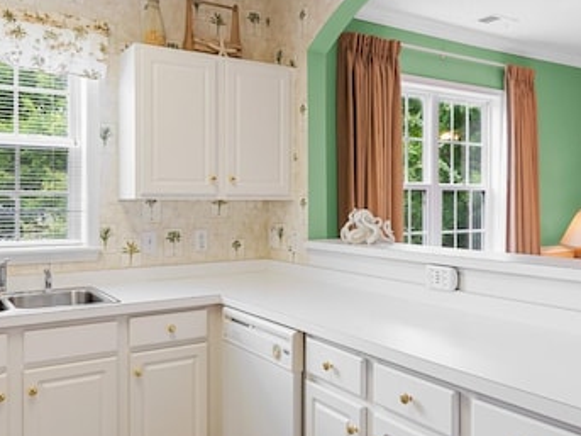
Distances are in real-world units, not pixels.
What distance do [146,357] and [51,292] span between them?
61 centimetres

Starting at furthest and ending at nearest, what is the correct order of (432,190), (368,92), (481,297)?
(432,190) → (368,92) → (481,297)

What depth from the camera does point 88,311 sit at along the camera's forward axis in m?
2.36

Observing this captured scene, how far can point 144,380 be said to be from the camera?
250 centimetres

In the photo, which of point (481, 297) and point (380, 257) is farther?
point (380, 257)

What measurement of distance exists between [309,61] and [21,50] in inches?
57.1

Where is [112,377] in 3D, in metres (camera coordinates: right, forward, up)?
(-0.74, 2.44, -0.66)

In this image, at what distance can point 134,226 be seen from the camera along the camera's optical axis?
3089 mm

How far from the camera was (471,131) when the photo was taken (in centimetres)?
488

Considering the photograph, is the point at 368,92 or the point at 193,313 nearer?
the point at 193,313

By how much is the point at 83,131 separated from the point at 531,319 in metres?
2.24

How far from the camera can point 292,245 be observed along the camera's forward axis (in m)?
3.32

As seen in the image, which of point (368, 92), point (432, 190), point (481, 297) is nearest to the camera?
point (481, 297)

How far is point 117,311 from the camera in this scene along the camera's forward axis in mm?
2416

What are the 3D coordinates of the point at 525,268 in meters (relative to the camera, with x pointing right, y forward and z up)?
(0.80, 2.01, -0.17)

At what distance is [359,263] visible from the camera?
9.15ft

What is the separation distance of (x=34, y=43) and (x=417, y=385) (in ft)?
7.53

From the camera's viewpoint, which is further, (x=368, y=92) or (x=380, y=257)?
(x=368, y=92)

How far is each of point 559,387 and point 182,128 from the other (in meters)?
2.10

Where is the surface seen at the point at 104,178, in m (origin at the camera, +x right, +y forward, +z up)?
(-0.96, 2.99, 0.20)

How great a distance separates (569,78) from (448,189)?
180cm

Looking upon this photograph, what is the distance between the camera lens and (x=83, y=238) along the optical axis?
298 cm

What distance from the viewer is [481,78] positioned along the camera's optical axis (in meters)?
4.74
